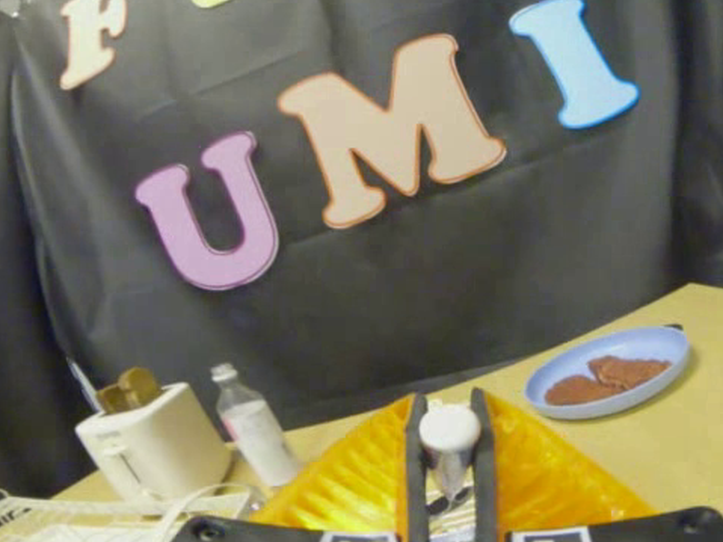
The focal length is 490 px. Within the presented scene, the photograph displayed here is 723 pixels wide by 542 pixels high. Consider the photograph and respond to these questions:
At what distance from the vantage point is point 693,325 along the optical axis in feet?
1.775

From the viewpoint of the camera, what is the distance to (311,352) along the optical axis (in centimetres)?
98.6

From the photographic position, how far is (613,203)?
2.586 ft

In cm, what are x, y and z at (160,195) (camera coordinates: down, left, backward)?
(-17.2, 44.8, -101.8)

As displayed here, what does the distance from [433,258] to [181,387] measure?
0.513m

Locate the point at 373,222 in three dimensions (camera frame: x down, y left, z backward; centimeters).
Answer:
(-10.3, -2.2, -92.9)

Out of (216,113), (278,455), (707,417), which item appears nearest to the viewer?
(707,417)

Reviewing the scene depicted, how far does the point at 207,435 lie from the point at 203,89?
789mm

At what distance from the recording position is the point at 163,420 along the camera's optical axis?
58.6 centimetres

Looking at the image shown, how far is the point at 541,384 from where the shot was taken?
1.853ft

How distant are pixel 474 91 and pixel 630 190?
36.4cm

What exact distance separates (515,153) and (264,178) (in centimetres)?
49.3

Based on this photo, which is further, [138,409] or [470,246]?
[470,246]

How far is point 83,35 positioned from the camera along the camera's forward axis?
1.046 m

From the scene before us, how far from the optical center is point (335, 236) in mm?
946

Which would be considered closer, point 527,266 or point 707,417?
point 707,417

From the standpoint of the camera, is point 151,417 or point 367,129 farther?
point 367,129

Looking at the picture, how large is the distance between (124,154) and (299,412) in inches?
29.72

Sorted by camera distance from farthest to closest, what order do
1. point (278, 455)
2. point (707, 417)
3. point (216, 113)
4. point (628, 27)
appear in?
point (216, 113), point (628, 27), point (278, 455), point (707, 417)

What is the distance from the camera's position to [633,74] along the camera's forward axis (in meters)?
0.755

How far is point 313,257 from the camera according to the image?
0.961 m

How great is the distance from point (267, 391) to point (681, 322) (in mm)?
795

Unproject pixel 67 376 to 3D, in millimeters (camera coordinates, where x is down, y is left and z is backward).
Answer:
(301, 690, -975)
